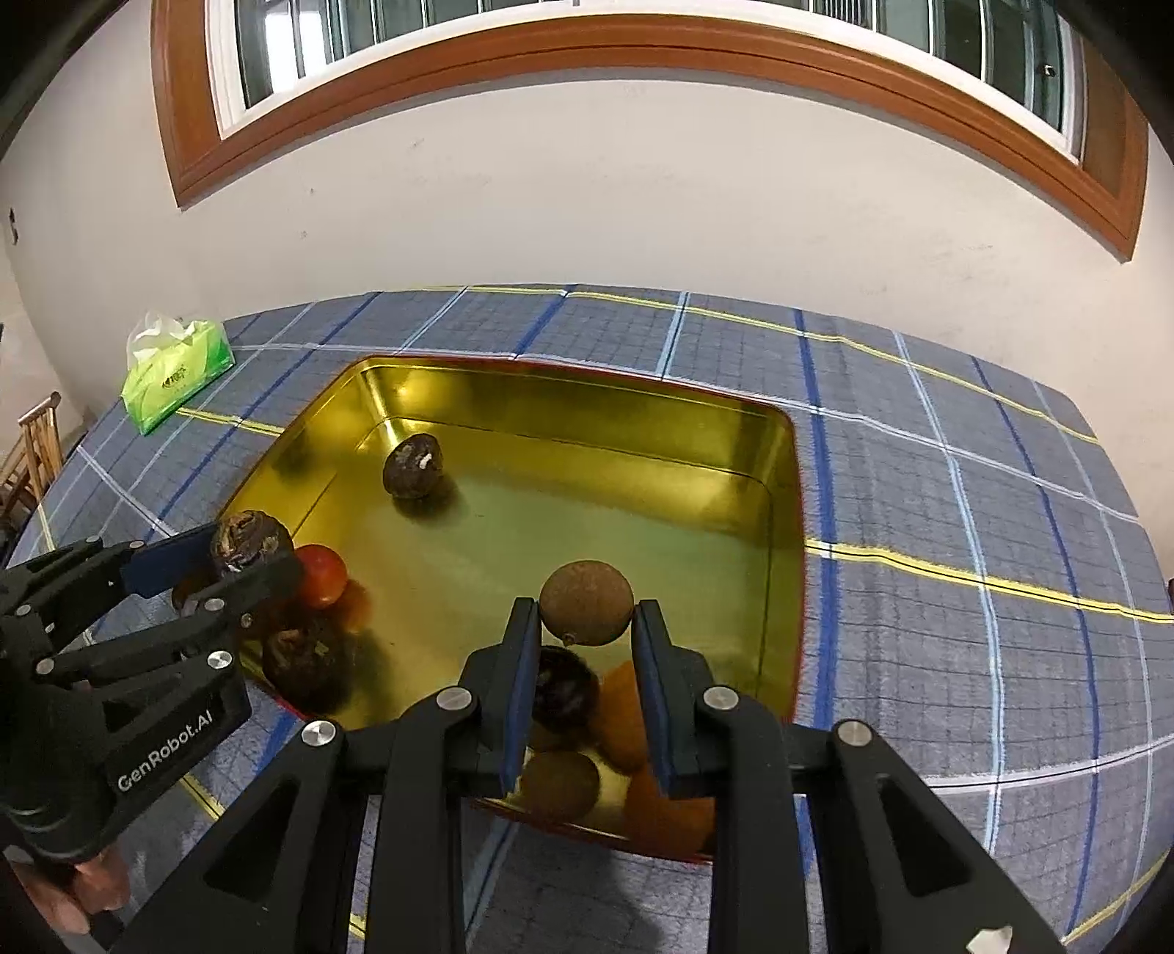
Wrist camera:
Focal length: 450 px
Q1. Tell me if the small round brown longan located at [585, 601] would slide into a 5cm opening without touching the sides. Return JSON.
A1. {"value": true}

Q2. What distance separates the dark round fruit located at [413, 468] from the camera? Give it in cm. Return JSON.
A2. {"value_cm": 20.7}

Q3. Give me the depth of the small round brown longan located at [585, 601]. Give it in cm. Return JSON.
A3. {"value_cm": 11.1}

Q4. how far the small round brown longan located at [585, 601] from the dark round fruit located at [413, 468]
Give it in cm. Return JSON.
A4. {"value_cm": 13.3}

